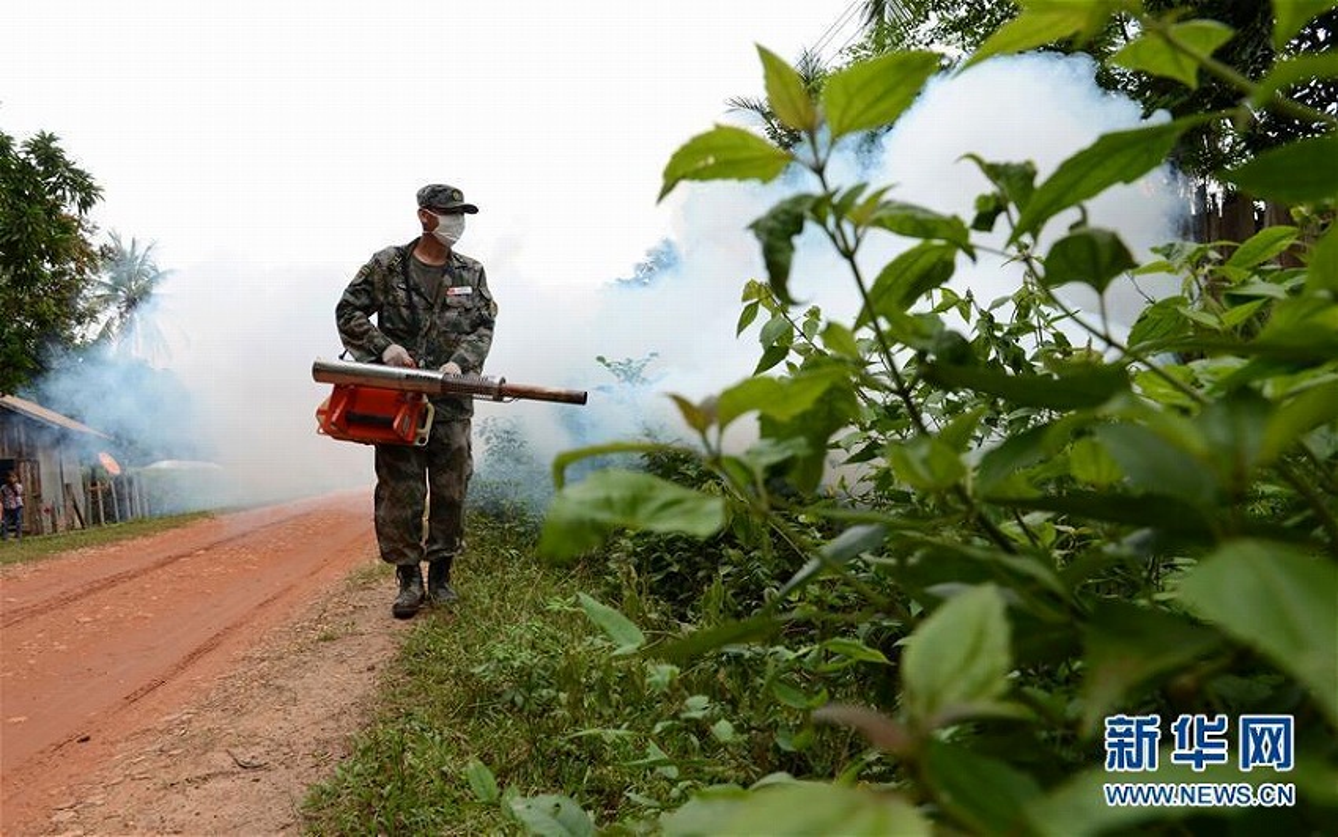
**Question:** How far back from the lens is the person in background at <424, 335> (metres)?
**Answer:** 4.878 metres

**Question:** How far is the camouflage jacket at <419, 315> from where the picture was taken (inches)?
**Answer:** 191.2 inches

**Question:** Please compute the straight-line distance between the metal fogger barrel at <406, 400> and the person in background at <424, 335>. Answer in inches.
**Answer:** 18.4 inches

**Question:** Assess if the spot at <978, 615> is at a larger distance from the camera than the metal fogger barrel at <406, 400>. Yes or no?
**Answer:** no

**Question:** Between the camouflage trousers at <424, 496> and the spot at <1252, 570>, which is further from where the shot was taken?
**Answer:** the camouflage trousers at <424, 496>

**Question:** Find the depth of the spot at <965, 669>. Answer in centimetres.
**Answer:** 139.5 centimetres

